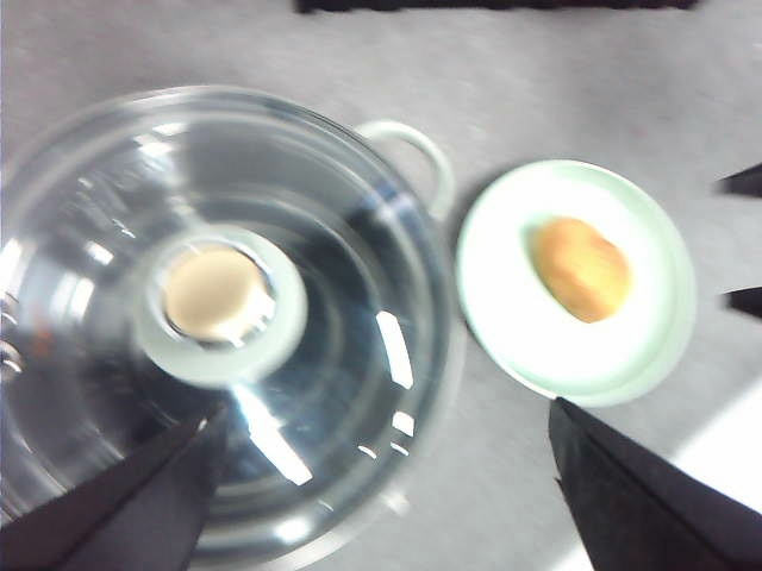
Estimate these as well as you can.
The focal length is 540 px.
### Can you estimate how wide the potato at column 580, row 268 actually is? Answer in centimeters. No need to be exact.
~6 centimeters

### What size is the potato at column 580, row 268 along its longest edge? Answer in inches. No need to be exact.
~4 inches

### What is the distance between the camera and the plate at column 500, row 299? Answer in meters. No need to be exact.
~0.45 meters

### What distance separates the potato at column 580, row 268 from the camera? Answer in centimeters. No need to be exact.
~42 centimeters

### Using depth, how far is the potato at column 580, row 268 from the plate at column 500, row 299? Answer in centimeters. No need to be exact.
~7 centimeters

